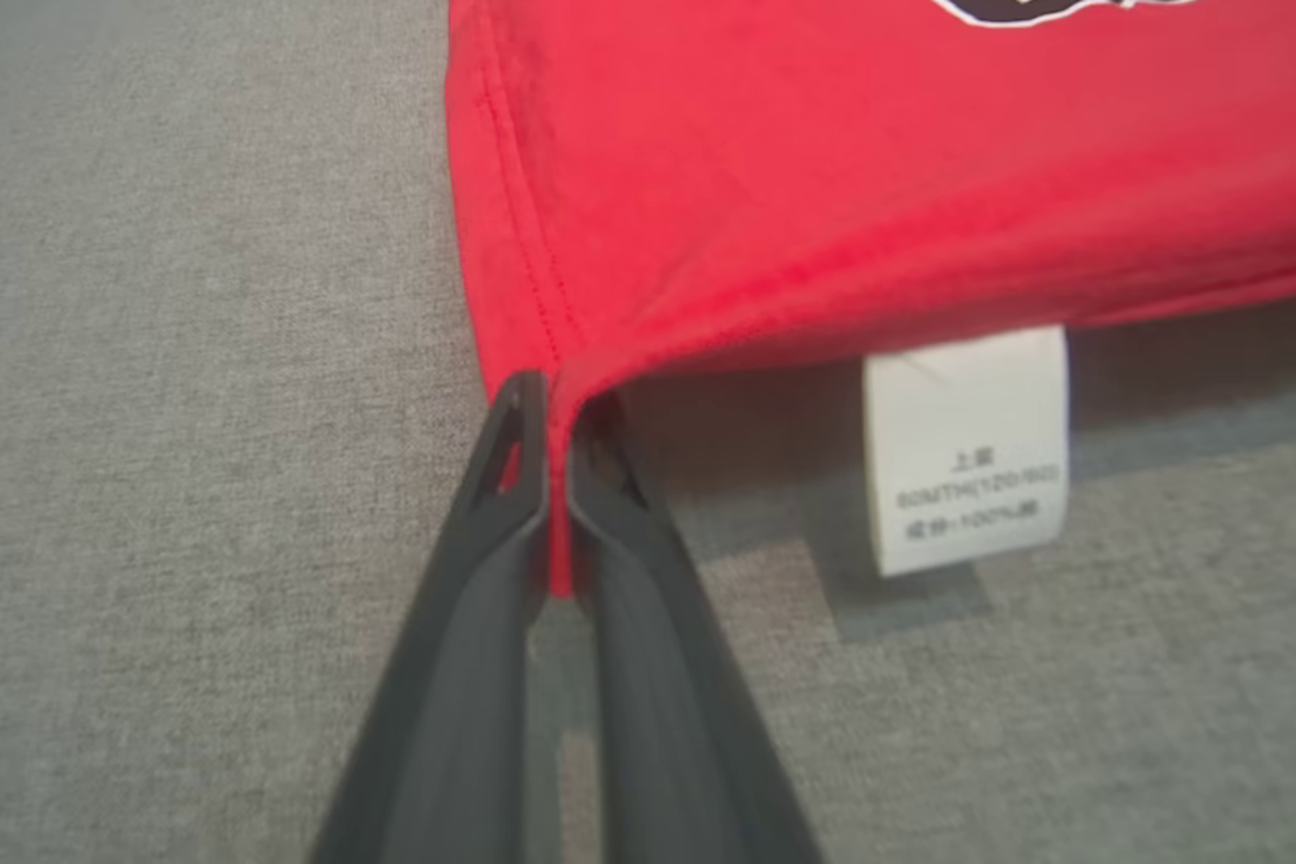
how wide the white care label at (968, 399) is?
27 mm
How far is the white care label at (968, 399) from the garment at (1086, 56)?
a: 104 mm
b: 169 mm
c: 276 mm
a
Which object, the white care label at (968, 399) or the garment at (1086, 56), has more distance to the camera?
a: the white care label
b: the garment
b
